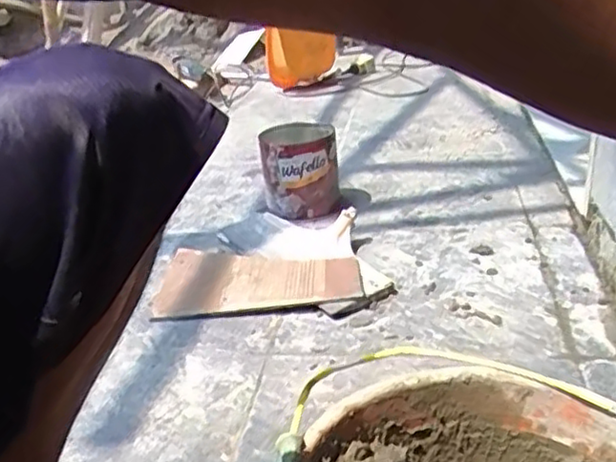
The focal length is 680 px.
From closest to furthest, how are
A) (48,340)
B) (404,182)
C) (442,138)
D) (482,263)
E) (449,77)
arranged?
(48,340) < (482,263) < (404,182) < (442,138) < (449,77)

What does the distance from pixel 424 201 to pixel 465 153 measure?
0.357m

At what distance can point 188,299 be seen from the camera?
3.552 feet

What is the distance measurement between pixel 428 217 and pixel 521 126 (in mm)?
620

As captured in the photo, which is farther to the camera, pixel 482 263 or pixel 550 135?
pixel 550 135

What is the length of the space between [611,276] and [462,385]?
21.85 inches

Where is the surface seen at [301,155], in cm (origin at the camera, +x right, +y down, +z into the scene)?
(-1.3, -14.7, 131.5)

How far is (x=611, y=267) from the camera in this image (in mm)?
986

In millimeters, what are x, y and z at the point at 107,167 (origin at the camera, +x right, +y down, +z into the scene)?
(-120, -38, 411)

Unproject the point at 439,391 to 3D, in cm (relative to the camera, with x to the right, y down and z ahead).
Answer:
(10.6, 13.0, 54.3)

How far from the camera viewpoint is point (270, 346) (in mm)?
962

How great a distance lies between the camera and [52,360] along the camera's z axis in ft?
1.386

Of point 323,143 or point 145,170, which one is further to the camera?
point 323,143

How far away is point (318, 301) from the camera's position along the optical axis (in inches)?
40.29

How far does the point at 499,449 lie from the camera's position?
1.786ft

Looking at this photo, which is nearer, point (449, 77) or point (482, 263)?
point (482, 263)

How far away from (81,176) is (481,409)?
1.156 feet

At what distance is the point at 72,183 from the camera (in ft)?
1.308

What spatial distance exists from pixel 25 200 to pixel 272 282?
2.329ft

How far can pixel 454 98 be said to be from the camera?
2271 millimetres

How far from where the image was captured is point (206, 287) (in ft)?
3.603

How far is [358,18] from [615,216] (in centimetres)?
85.7

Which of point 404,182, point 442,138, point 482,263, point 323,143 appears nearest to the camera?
point 482,263
